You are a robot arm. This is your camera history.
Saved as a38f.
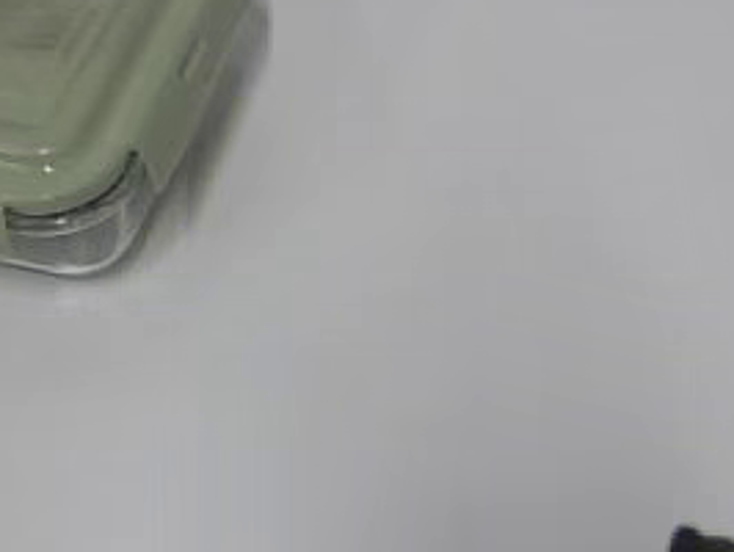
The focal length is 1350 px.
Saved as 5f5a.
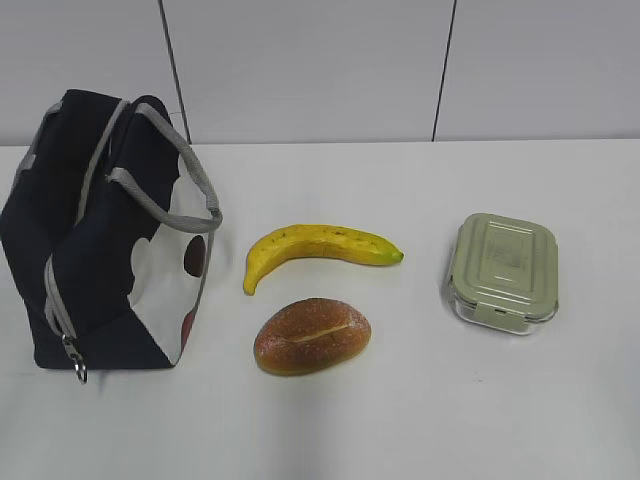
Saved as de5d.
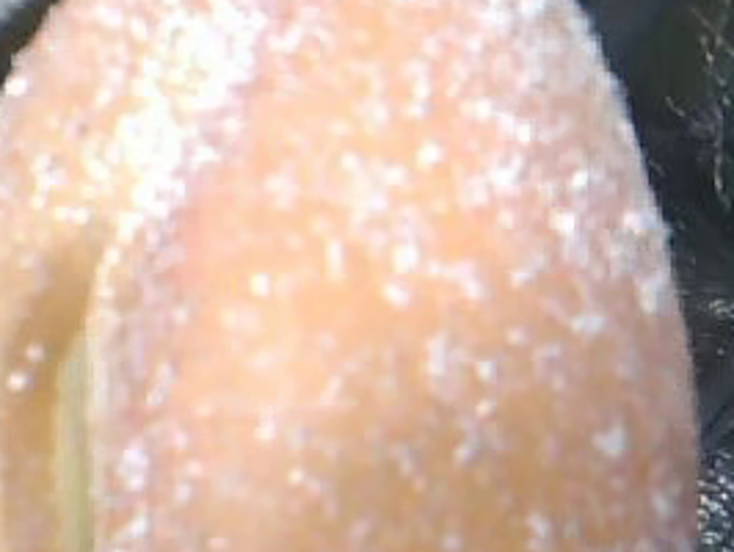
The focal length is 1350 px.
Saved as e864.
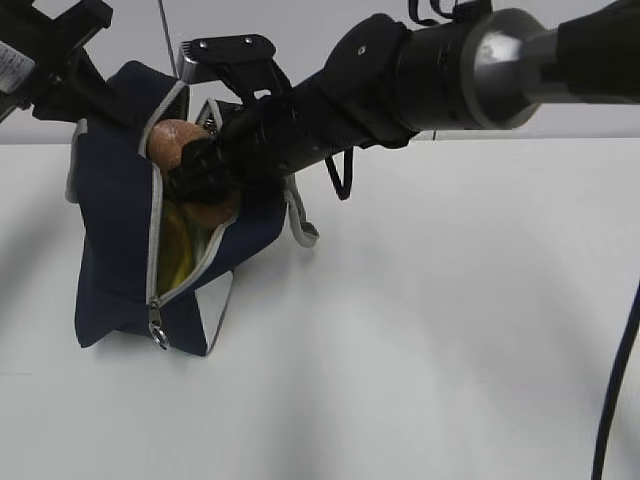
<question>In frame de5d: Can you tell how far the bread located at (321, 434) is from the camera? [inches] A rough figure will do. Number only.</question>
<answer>3</answer>
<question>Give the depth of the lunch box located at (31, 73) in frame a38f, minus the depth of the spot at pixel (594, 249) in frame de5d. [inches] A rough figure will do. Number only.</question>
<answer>13</answer>
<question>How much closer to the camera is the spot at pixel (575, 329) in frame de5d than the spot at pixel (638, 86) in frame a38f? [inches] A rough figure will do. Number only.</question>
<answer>15</answer>
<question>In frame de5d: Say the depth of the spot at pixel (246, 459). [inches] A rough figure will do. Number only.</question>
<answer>3</answer>
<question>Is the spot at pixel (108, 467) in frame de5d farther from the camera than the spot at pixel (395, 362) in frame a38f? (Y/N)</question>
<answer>N.</answer>
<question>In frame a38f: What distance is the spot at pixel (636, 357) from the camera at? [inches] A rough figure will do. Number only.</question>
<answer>16</answer>
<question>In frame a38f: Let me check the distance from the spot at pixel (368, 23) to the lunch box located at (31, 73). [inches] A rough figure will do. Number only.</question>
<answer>5</answer>
